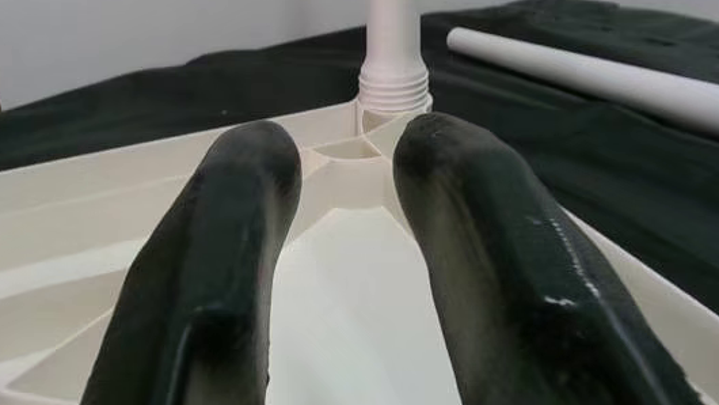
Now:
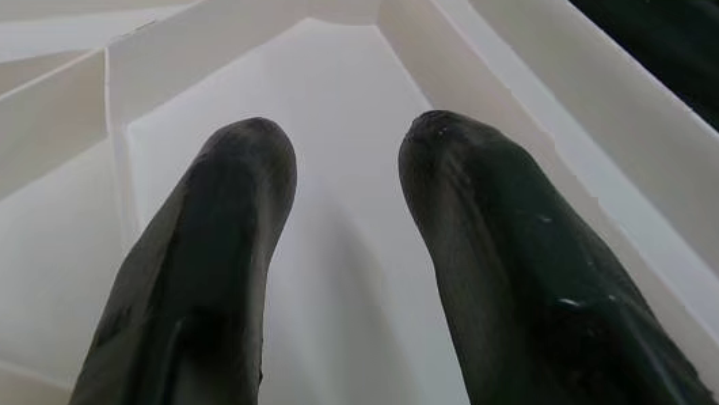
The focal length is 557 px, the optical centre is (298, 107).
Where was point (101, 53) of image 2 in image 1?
hidden
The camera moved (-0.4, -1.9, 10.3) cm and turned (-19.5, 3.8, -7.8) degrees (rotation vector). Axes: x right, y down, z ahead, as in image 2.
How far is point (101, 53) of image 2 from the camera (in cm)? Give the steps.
Match in image 1: hidden, so can't triangulate
Depth by eye ≈ 15.8 cm
